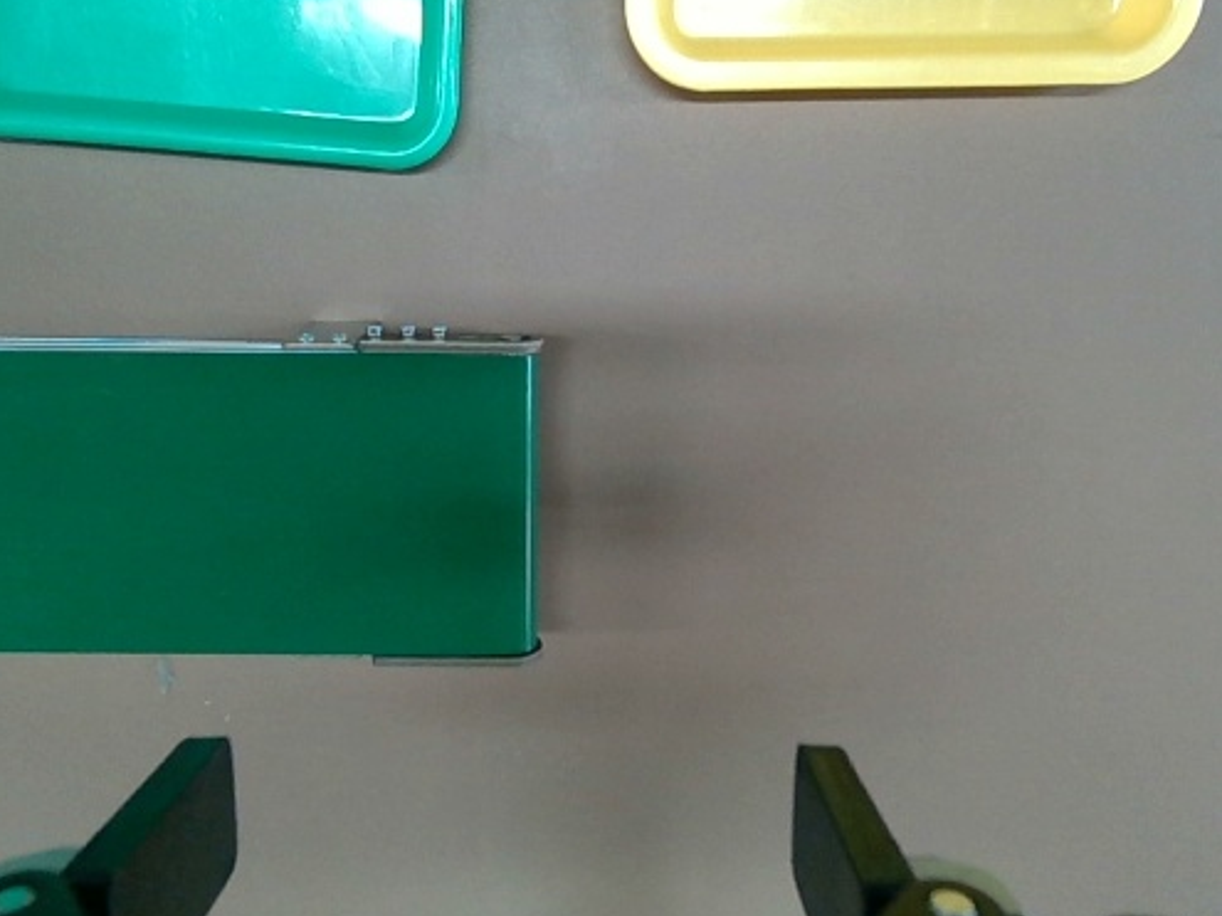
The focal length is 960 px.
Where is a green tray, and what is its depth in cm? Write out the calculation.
Position in the image: (324, 497)
Edges: (165, 341), (165, 650)
Span in the image = 650 - 341 = 309 px
True span ~ 14.9 cm
Depth = focal length * true span / span in the image = 960 * 14.9 / 309 = 46.3 cm
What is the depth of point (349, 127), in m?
0.456
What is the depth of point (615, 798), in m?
0.567
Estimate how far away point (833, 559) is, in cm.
52.9
